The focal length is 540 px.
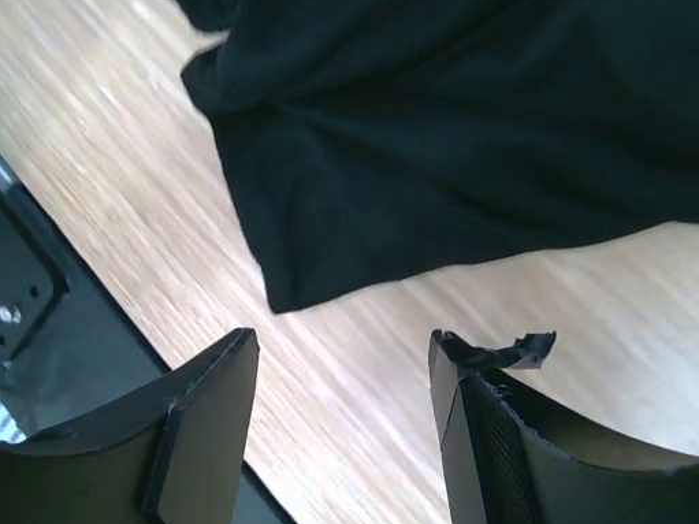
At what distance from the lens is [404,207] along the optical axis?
0.672ft

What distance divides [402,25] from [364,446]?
0.548 ft

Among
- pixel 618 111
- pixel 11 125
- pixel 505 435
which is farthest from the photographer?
pixel 11 125

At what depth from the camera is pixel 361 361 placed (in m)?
0.23

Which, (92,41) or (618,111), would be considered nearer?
(618,111)

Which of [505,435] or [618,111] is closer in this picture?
[505,435]

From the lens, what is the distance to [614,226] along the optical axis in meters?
0.18

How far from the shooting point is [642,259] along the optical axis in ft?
0.61

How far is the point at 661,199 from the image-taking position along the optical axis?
0.564 ft

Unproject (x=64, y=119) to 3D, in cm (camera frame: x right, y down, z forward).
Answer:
(-14.7, -7.4, 27.8)

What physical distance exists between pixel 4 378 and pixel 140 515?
296mm

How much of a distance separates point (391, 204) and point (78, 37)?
18.9 cm

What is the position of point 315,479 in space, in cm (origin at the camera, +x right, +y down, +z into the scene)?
(-1.5, 9.9, 23.9)

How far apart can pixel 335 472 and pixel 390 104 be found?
0.16m

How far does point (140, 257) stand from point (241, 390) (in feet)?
0.54

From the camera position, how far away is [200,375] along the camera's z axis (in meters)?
0.10

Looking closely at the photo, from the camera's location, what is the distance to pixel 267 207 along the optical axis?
228 millimetres

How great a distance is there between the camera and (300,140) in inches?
8.75

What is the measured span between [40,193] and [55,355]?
0.09 m

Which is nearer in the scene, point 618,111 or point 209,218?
point 618,111

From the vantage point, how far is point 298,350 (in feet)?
0.78

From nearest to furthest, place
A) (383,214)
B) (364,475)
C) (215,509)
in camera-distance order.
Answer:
(215,509)
(383,214)
(364,475)

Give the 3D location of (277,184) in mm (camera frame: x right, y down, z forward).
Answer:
(-31, -33, 227)
